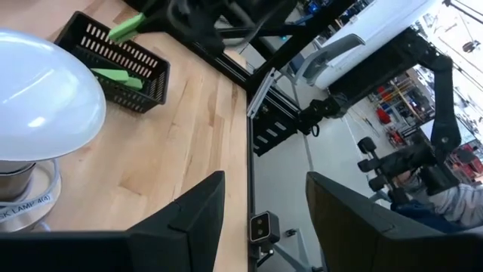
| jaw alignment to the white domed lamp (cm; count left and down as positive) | (12.8, -2.6) |
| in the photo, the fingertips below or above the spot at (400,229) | above |
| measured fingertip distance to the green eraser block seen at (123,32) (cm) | 35.3 |
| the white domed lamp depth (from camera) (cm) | 15.0 |
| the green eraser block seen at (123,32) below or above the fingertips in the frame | above |
